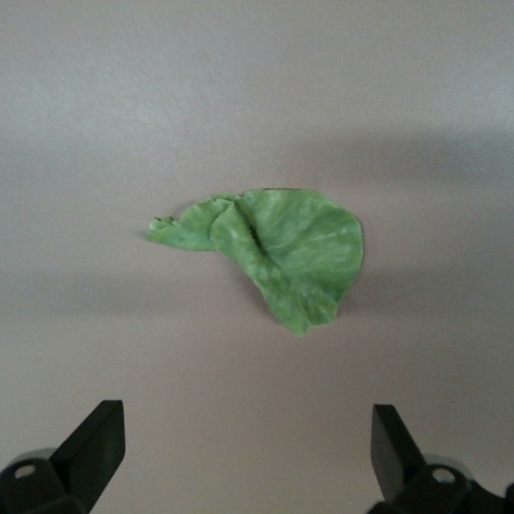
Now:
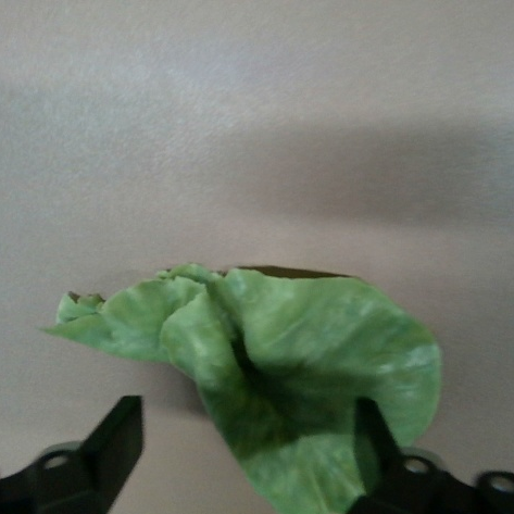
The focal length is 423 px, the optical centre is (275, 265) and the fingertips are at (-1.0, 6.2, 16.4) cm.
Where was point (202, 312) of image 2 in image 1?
[233, 214]
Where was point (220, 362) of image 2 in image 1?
[245, 239]
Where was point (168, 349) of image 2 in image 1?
[215, 240]
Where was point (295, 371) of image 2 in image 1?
[285, 241]
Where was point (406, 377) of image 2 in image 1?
[343, 239]
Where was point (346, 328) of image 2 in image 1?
[309, 218]
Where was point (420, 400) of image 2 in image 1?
[353, 252]
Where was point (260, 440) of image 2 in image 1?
[270, 280]
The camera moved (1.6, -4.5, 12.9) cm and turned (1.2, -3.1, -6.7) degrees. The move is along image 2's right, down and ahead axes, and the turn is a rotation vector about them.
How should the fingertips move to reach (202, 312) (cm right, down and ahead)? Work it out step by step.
Same point in image 1: (233, 214)
Lens distortion: small
With the camera's turn undone = (233, 214) rotated by (-1.2, 3.1, 6.7) degrees = (262, 220)
Parallax in y = 220 − 312 = -92 px
Pixels from centre = 220 − 265 = -45 px
Depth = (focal length × move down − pixels from centre × move ahead) ÷ parallax = (423 × (-4.5) − (-45) × 12.9) ÷ (-92) = (-1903.5 − (-580.5)) ÷ (-92) = -1323 ÷ (-92) = 14.4 cm
Right of the camera = (x − centre x) × depth ÷ focal length = (202 − 275) × 14.4 ÷ 423 = -2.5 cm
Down from the camera = (y − centre y) × depth ÷ focal length = (312 − 265) × 14.4 ÷ 423 = 1.6 cm
From the fingertips = (right, down, depth) − fingertips = (-2.5, 1.6, 14.4) − (-1.0, 6.2, 16.4) = (-1.5, -4.6, -2.0) cm
Between the fingers? no
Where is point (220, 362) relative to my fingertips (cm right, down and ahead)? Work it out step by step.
Same point in image 1: (245, 239)
Lens distortion: small
With the camera's turn undone = (245, 239) rotated by (-1.2, 3.1, 6.7) degrees = (271, 246)
Parallax in y = 246 − 362 = -116 px
Pixels from centre = 246 − 265 = -19 px
Depth = (focal length × move down − pixels from centre × move ahead) ÷ parallax = (423 × (-4.5) − (-19) × 12.9) ÷ (-116) = (-1903.5 − (-245.1)) ÷ (-116) = -1658.4 ÷ (-116) = 14.3 cm
Right of the camera = (x − centre x) × depth ÷ focal length = (220 − 275) × 14.3 ÷ 423 = -1.9 cm
Down from the camera = (y − centre y) × depth ÷ focal length = (362 − 265) × 14.3 ÷ 423 = 3.3 cm
From the fingertips = (right, down, depth) − fingertips = (-1.9, 3.3, 14.3) − (-1.0, 6.2, 16.4) = (-0.9, -2.9, -2.1) cm
Between the fingers? no
